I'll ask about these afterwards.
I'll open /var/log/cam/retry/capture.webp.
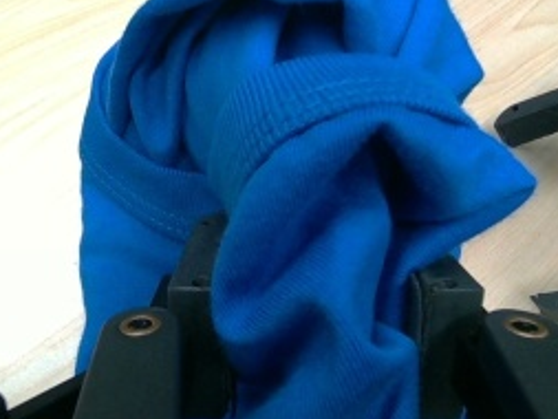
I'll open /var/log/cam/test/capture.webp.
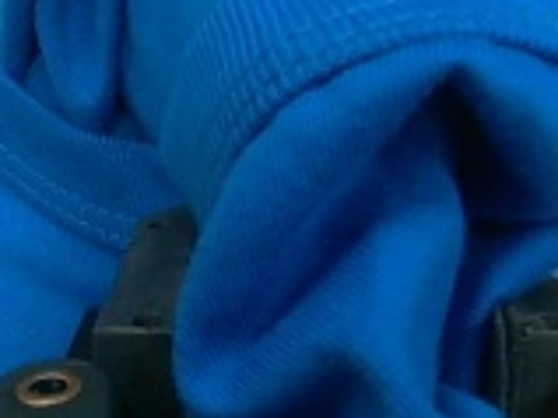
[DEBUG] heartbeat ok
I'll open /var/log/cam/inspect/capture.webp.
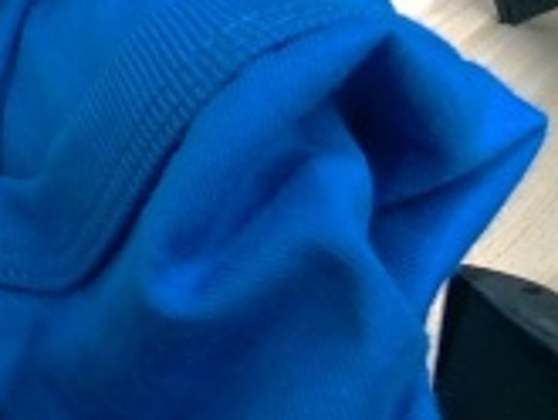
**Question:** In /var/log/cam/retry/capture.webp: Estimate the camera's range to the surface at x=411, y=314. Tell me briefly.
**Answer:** Close to 8.4 cm.

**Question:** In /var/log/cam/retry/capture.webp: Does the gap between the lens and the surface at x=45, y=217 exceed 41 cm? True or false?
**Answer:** false

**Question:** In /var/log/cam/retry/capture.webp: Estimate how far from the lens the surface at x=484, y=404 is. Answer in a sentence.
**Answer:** It's 7.2 cm away.

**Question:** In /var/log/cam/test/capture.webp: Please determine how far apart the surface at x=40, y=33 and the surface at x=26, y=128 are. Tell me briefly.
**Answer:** Looks like 1.3 cm.

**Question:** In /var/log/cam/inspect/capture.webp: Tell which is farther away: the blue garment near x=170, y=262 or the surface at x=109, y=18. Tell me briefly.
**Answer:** Farther: the surface at x=109, y=18

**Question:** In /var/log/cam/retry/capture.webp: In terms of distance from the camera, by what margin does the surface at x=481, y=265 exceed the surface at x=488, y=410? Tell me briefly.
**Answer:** Around 15.1 cm deeper.

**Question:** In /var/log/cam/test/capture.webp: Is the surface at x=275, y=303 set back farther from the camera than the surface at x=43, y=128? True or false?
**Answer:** false

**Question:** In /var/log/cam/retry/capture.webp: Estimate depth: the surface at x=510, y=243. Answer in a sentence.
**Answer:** The depth is 23.0 cm.

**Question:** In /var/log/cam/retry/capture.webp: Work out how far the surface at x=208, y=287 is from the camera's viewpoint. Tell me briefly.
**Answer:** Maybe 7.7 cm.

